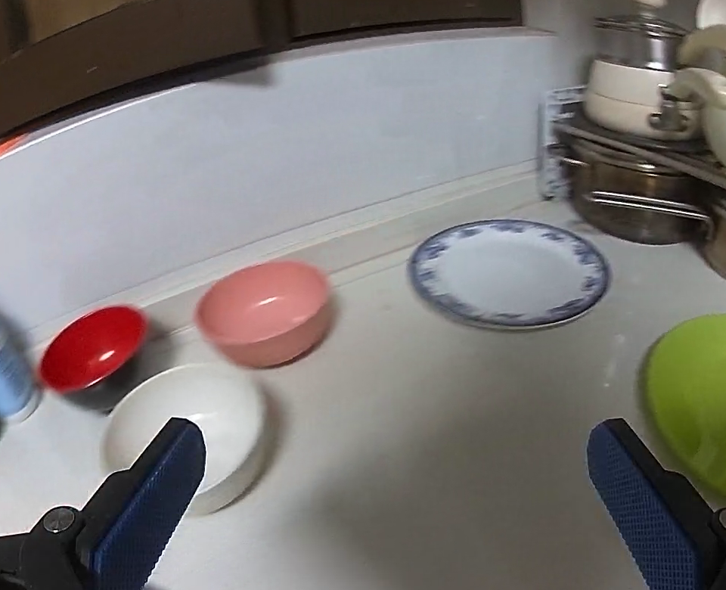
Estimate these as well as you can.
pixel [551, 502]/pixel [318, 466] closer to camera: Pixel [551, 502]
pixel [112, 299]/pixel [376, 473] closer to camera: Pixel [376, 473]
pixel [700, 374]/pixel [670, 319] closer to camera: Pixel [700, 374]
